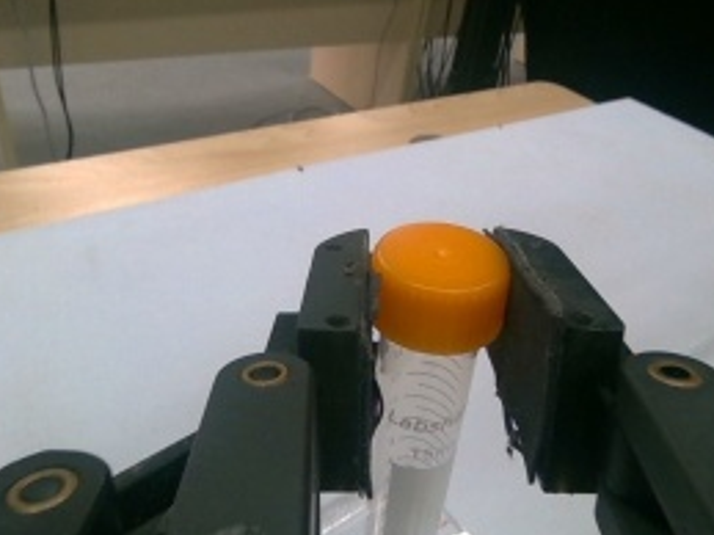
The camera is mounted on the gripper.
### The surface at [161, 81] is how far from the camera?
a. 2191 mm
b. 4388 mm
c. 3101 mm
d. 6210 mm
a

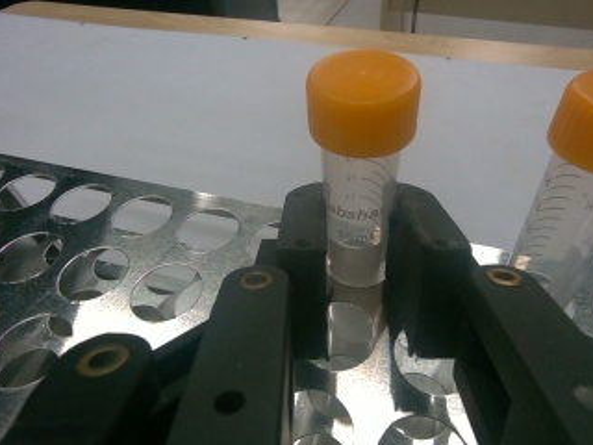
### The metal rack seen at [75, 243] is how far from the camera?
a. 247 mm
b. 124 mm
b

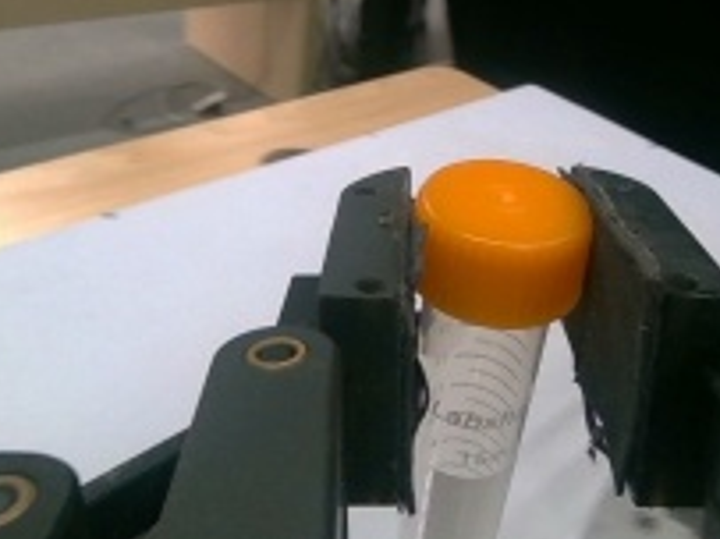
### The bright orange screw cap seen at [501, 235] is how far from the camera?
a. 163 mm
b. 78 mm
b

